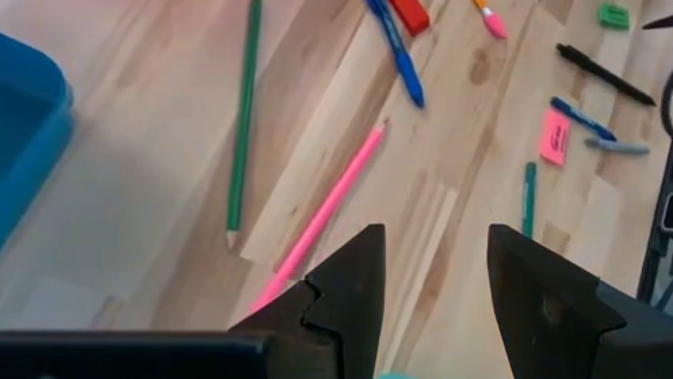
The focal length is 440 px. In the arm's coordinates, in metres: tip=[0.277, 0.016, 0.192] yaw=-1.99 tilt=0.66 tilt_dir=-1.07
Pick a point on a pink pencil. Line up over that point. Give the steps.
Pink pencil: pixel (309, 236)
Going straight down, the gripper lands at: (288, 244)
Offset right in the image ≈ 0.013 m
Offset up in the image ≈ 0.006 m
Image right, in the arm's axes = (cos(yaw), sin(yaw)) = (cos(-1.99), sin(-1.99)) = (-0.407, -0.913)
Image up, in the arm's axes = (-sin(yaw), cos(yaw)) = (0.913, -0.407)
Move = offset right · image right + offset up · image up = 0.013 · (-0.407, -0.913) + 0.006 · (0.913, -0.407) = (0.000, -0.014) m
New position = tip + move = (0.277, 0.016) + (0.000, -0.014) = (0.277, 0.002) m
Distance to move = √(0.000² + (-0.014)²) = 0.014 m
Lined up already (within 0.02 m)? 0.014 < 0.02, so yes
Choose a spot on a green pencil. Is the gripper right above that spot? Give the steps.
Green pencil: pixel (255, 16)
Going straight down, the gripper lands at: (288, 244)
Offset right in the image ≈ -0.031 m
Offset up in the image ≈ 0.157 m
Image right, in the arm's axes = (cos(yaw), sin(yaw)) = (cos(-1.99), sin(-1.99)) = (-0.407, -0.913)
Image up, in the arm's axes = (-sin(yaw), cos(yaw)) = (0.913, -0.407)
Move = offset right · image right + offset up · image up = -0.031 · (-0.407, -0.913) + 0.157 · (0.913, -0.407) = (0.156, -0.036) m
New position = tip + move = (0.277, 0.016) + (0.156, -0.036) = (0.433, -0.020) m
Distance to move = √(0.156² + (-0.036)²) = 0.160 m
Lined up (within 0.02 m)? 0.160 ≥ 0.02, so no
